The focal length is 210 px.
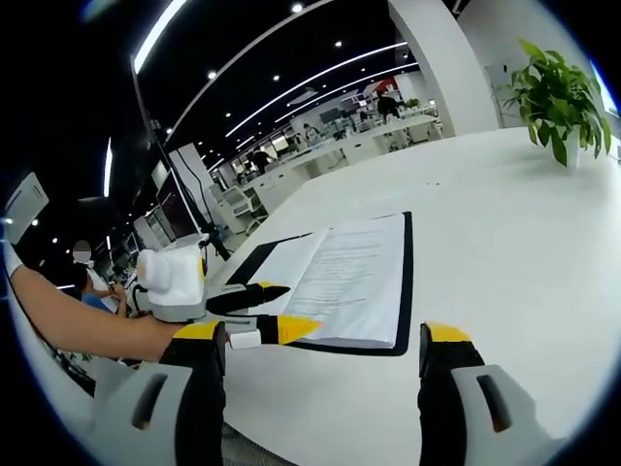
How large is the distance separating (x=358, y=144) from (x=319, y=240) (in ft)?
6.929

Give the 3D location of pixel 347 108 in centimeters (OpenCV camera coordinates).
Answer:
(73.4, -321.8, 433.8)

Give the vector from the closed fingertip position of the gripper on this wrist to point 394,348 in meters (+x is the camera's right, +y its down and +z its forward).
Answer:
(0.082, 0.064, 0.072)

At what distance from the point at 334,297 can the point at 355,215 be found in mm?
287

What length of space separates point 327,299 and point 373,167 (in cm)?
72.7

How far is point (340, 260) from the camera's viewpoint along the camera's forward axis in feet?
1.234

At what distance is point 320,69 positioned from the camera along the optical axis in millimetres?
3774

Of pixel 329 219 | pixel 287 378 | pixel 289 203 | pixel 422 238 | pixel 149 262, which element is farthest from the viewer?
pixel 289 203

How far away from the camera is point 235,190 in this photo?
3.091 m

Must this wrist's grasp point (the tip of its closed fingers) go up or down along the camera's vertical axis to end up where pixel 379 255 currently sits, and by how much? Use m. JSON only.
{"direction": "up", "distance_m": 0.031}

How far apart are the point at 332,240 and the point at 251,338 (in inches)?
11.82

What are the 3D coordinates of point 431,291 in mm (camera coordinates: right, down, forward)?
(150, 72, 235)

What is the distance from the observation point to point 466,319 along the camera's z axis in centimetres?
17.5

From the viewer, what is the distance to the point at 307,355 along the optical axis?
0.241 meters

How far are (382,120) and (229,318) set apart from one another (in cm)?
459.2

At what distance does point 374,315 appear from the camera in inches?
9.25

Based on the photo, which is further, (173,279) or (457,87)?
(457,87)

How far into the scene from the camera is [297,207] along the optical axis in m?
0.853

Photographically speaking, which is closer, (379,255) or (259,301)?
(259,301)

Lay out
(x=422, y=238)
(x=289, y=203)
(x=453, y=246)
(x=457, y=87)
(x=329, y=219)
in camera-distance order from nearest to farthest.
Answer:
1. (x=453, y=246)
2. (x=422, y=238)
3. (x=329, y=219)
4. (x=289, y=203)
5. (x=457, y=87)

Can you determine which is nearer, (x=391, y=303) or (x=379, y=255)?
(x=391, y=303)

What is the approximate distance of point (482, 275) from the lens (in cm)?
20.6

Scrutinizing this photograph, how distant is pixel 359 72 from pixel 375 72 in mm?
492

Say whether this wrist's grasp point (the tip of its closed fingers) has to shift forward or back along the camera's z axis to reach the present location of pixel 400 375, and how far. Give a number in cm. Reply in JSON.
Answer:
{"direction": "forward", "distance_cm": 4.1}

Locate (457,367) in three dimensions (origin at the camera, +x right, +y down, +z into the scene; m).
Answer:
(0.076, 0.071, 0.076)

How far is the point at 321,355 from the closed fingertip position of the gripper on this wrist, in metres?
0.140

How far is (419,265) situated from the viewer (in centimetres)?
28.4
